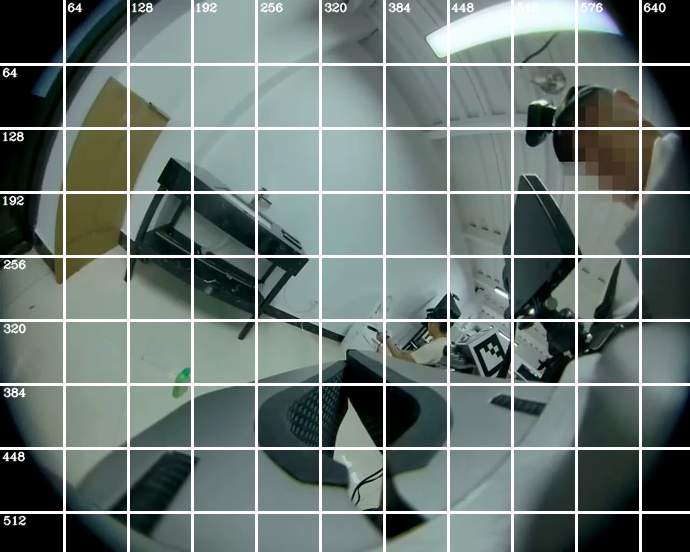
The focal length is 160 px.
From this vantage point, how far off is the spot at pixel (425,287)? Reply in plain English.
About 2.57 m from the camera.
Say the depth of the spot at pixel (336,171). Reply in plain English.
It's roughly 1.27 m from the lens.
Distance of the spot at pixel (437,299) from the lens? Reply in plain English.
Estimated at 2.96 m.
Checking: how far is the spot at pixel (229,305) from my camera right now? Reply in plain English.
I'd say 1.27 m.
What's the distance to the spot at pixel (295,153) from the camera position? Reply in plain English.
It's roughly 1.08 m from the lens.
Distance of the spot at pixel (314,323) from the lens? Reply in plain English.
It's about 1.93 m away.
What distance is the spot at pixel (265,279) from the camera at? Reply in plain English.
It's roughly 1.40 m from the lens.
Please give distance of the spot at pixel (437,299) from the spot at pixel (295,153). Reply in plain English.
I'd say 3.22 m.
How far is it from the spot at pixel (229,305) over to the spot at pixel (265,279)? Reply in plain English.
I get 0.42 m.
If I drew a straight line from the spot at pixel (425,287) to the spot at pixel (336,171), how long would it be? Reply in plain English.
Somewhere around 2.20 m.
